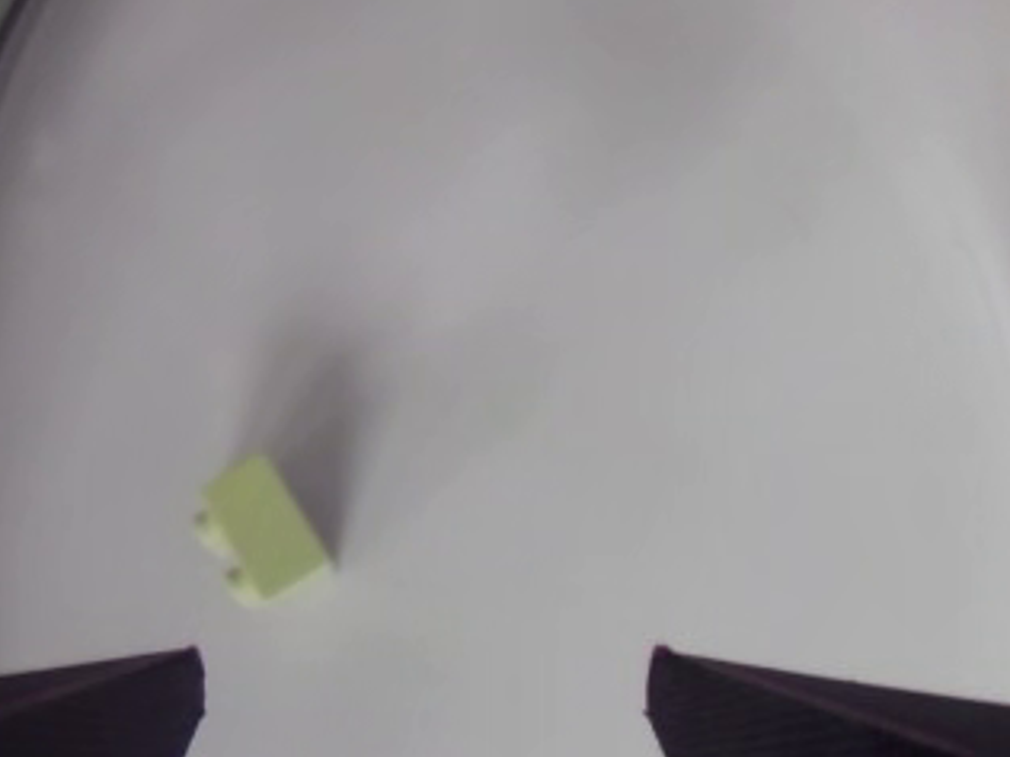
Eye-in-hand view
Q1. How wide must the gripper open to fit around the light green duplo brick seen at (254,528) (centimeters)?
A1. 2.0 centimeters

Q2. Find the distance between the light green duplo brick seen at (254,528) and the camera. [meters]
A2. 0.166 meters

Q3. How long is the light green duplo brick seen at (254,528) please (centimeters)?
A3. 3.1 centimeters

